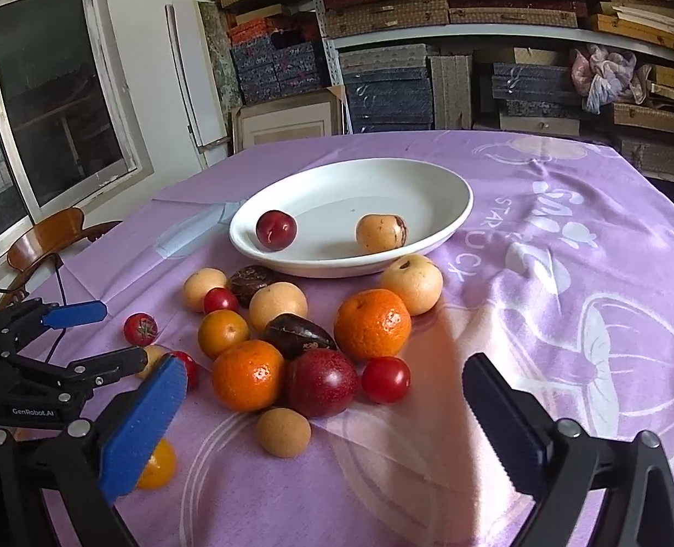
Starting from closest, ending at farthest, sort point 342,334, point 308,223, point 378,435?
point 378,435 < point 342,334 < point 308,223

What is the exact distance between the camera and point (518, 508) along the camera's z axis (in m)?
0.12

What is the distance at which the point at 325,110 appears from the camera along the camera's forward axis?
139.0cm

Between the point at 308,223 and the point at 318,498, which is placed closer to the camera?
the point at 318,498

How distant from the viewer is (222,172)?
71.2 cm

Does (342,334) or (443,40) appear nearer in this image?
(342,334)

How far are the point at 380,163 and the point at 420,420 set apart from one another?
358mm

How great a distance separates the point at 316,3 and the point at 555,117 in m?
1.13

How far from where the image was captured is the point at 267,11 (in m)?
1.36

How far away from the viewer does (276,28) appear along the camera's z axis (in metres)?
1.44

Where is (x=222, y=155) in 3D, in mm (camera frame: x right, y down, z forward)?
(-627, -648, 1704)

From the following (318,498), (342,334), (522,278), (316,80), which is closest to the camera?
(318,498)

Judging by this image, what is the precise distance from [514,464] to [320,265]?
20.5 centimetres

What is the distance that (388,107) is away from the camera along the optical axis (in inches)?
53.64

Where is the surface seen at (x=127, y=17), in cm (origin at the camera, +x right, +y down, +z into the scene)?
(-96.0, -118.6, 98.7)

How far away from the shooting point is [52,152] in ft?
3.24

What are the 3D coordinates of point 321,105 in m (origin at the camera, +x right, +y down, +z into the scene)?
(-0.063, -0.756, 1.384)

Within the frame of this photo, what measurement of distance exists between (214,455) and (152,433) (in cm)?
12.0

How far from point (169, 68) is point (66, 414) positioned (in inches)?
67.48

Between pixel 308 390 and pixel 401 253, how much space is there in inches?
5.05

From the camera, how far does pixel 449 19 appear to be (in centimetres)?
98.4

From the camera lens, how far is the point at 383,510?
0.14 metres

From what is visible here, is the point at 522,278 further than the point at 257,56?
No
